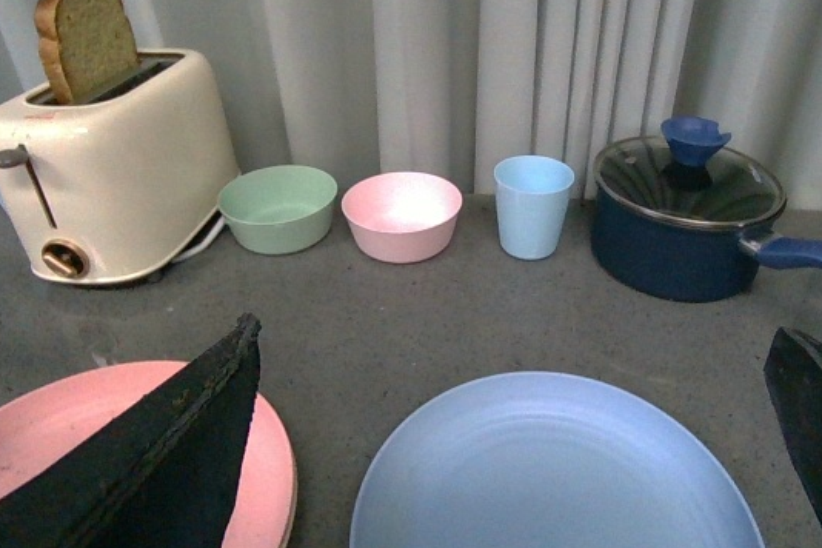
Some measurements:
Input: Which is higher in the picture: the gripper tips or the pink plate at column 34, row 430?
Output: the gripper tips
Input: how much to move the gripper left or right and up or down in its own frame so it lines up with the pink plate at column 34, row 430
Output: left: 28.1 cm and down: 25.1 cm
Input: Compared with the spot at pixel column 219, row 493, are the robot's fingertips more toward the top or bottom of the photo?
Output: top
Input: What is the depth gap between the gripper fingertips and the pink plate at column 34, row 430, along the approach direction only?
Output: 19.0 cm
